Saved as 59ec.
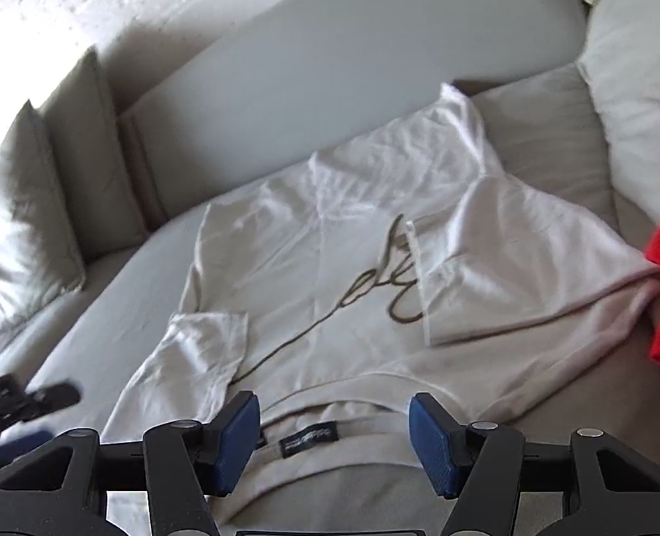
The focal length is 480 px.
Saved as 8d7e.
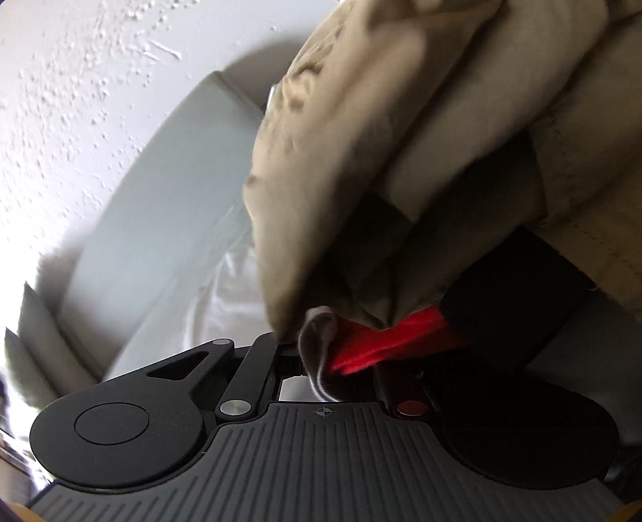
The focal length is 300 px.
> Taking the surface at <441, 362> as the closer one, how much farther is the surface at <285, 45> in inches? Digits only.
17.8
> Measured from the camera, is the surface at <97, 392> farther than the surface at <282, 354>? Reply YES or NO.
NO
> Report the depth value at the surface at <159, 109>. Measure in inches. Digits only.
21.0
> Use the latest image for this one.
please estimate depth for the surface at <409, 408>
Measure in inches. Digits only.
2.3
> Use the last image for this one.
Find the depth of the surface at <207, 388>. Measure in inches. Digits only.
2.7
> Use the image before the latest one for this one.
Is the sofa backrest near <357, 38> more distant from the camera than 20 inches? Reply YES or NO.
YES
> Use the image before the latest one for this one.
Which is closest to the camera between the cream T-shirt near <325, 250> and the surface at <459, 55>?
cream T-shirt near <325, 250>
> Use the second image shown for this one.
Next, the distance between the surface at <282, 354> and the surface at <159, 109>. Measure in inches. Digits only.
26.8
